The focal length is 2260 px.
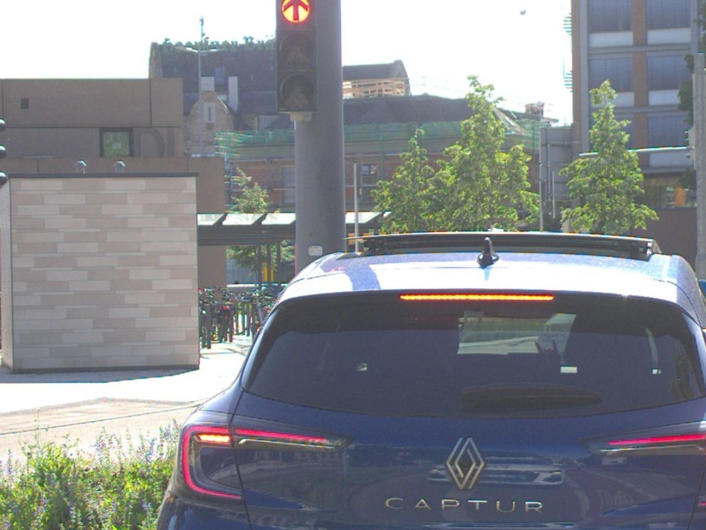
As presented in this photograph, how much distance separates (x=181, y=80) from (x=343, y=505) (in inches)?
2610

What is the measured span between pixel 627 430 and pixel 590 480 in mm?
180

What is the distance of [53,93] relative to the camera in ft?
232

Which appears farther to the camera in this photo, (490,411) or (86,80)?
(86,80)

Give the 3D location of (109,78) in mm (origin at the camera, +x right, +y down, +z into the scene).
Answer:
(-7566, -5746, 71005)

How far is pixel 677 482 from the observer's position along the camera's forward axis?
217 inches

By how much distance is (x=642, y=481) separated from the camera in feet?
18.0

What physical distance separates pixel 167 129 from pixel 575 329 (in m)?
66.2

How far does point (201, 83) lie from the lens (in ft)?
234

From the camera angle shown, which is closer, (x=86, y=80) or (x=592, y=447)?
(x=592, y=447)

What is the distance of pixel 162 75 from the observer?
7140cm

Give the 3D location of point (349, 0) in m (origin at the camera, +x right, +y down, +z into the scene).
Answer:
(-0.03, -1.74, 15.04)

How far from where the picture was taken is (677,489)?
5.54m

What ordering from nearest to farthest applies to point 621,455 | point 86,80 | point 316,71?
point 621,455
point 316,71
point 86,80

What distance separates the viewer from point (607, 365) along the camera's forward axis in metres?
5.78

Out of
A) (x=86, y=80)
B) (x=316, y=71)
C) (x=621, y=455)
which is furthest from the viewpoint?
(x=86, y=80)

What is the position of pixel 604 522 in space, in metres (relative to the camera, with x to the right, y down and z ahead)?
(0.62, 0.63, 5.52)

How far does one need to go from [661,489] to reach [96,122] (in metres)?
66.2

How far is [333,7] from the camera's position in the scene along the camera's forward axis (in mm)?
14777

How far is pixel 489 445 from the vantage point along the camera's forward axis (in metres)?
5.52

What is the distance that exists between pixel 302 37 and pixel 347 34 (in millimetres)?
354

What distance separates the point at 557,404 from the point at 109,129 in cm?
6609

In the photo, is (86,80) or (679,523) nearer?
(679,523)
